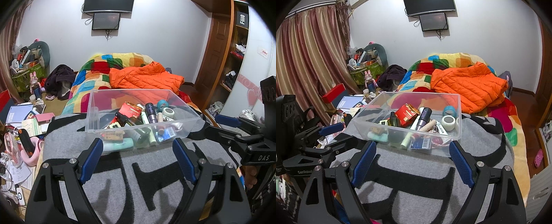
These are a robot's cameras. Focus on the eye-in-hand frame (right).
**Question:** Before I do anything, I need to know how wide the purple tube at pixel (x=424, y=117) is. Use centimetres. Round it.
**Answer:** 3

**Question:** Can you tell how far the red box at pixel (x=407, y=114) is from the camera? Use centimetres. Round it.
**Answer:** 31

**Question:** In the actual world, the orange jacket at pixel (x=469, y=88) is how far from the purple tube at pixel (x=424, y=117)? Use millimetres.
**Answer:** 350

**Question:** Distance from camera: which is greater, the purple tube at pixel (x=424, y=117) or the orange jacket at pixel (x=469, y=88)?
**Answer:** orange jacket

